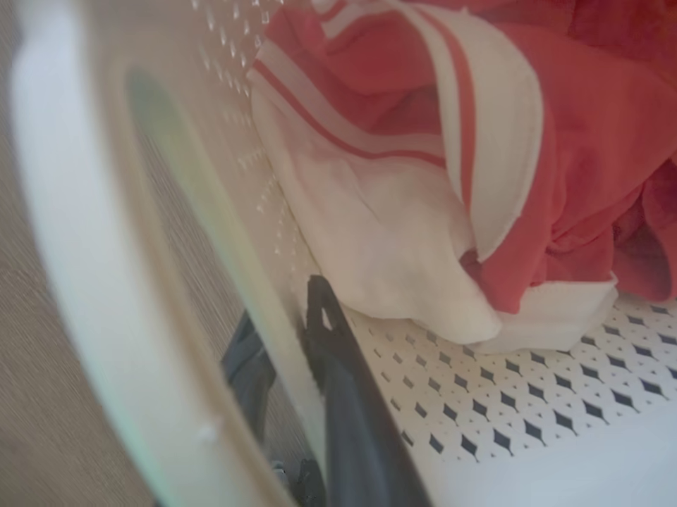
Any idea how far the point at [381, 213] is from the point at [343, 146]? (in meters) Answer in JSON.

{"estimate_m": 0.032}

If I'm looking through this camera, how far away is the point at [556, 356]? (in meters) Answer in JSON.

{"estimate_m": 0.164}

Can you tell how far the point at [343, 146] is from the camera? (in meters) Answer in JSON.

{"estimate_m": 0.141}

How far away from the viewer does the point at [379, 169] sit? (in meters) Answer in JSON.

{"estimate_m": 0.139}

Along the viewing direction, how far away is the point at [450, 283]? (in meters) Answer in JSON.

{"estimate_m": 0.132}

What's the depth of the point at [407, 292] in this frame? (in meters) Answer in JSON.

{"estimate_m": 0.141}

